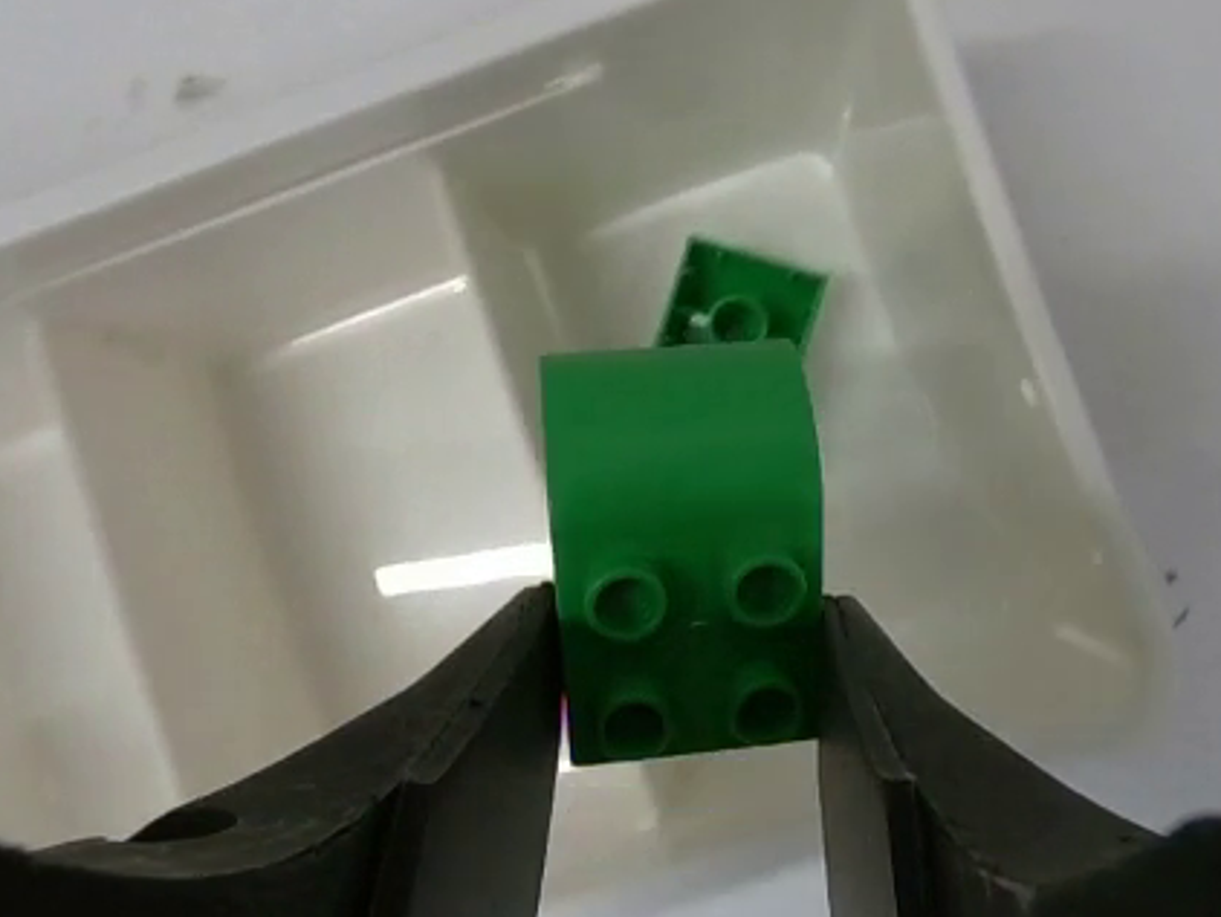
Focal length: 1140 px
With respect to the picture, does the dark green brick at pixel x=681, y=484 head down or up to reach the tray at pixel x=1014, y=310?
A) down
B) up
B
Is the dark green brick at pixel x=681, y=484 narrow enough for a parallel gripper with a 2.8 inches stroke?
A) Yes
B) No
A
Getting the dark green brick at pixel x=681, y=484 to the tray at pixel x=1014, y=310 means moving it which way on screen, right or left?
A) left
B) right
B
